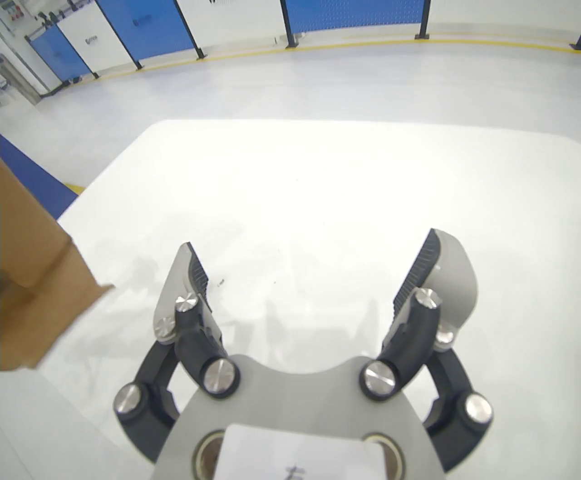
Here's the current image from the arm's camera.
Point (291, 148) is how far from the camera, in centimeters?

Roughly 44.6 cm from the viewpoint.

How far into the scene is the table @ (317, 181), counting from the camera, in centimeters?

I'd say 37.9 cm.

Is distance camera to point (320, 235) smaller than 60 cm?

yes

If I'm looking through this camera, how far away is point (293, 190), in centimeters?

The depth is 37.5 cm.

point (531, 312) further from lens than point (147, 179)

no

Is point (344, 33) located more distant from the camera compared to point (150, 33)?

no

